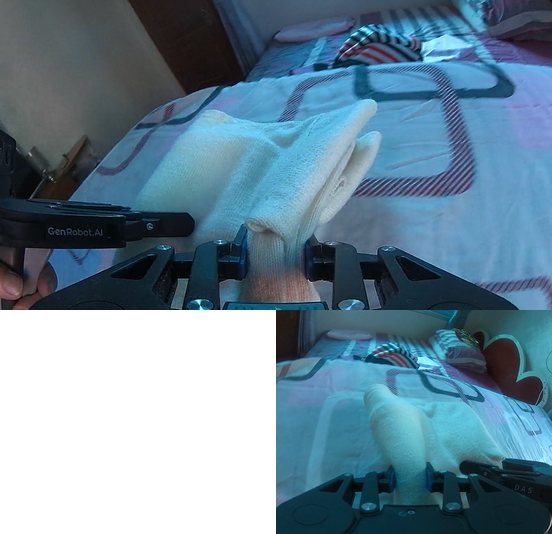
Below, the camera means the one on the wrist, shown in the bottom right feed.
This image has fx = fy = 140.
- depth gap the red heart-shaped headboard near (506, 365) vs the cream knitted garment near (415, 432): 3.6ft.
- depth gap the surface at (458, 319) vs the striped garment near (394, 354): 2.3ft.
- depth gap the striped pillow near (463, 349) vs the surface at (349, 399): 3.2ft.
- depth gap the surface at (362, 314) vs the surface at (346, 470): 3.5ft.
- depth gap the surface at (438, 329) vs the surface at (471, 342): 1.1ft.
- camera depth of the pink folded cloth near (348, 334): 3.9ft.
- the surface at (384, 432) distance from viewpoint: 0.5ft.
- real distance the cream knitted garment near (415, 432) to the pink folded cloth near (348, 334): 5.2ft.
